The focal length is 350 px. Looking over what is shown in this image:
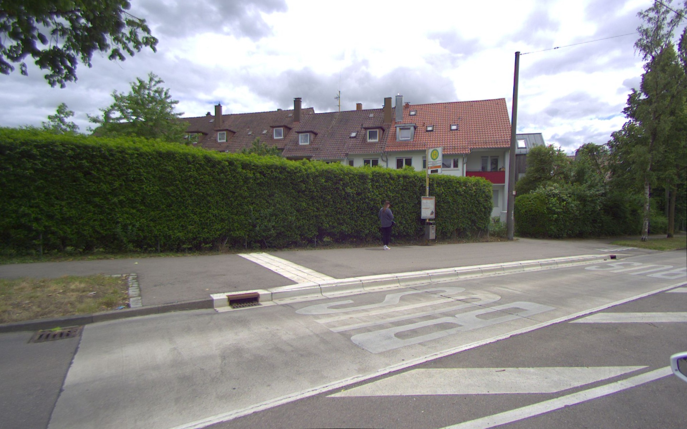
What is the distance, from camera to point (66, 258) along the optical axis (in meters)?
8.40

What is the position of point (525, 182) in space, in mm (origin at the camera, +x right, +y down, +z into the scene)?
(11823, -2179, 23173)

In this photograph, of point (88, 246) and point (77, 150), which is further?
point (88, 246)

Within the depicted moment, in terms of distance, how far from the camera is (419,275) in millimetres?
8323

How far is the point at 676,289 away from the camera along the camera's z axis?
746 centimetres

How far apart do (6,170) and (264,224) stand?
6.24 meters

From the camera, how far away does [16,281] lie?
5877 mm

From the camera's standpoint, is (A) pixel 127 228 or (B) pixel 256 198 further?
(B) pixel 256 198

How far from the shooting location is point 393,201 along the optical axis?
46.8 feet

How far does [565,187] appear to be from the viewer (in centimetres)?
2148

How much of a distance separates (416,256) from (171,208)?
723 centimetres

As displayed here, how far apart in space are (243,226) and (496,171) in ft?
77.5

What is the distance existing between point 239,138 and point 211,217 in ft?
93.7

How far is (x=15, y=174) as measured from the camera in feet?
26.6

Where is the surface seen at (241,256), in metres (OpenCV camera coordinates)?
(-2.83, 1.02, 9.55)

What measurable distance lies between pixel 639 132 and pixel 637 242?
711 centimetres

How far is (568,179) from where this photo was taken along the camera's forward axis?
918 inches

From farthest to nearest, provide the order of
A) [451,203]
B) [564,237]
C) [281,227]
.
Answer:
[564,237], [451,203], [281,227]

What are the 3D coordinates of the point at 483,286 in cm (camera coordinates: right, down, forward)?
(297, 143, 758)

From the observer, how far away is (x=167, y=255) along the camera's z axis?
9311mm

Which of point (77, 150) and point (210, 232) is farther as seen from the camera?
point (210, 232)

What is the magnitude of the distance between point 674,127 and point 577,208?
919cm

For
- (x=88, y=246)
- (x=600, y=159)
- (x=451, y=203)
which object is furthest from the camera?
(x=600, y=159)
